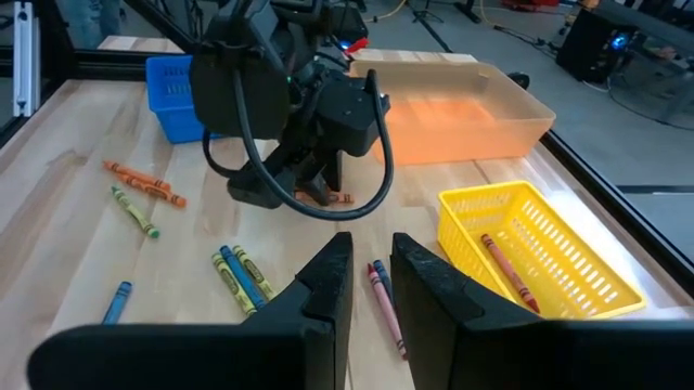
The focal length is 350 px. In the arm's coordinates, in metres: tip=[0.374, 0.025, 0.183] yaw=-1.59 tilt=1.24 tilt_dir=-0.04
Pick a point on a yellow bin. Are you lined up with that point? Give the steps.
Yellow bin: at (542, 255)
Going straight down, the gripper lands: below the image
Error right in the image ≈ 0.203 m
Error up in the image ≈ 0.162 m
Image right, in the arm's axes = (cos(yaw), sin(yaw)) = (cos(-1.59), sin(-1.59)) = (-0.019, -1.000)
Image up, in the arm's axes = (-sin(yaw), cos(yaw)) = (1.000, -0.019)
Move = error right · image right + error up · image up = 0.203 · (-0.019, -1.000) + 0.162 · (1.000, -0.019) = (0.158, -0.206) m
Goal = tip + move = (0.374, 0.025) + (0.158, -0.206) = (0.532, -0.181) m
Length of the move = √(0.158² + (-0.206)²) = 0.260 m
Lined up (within 0.02 m)? 0.260 ≥ 0.02, so no
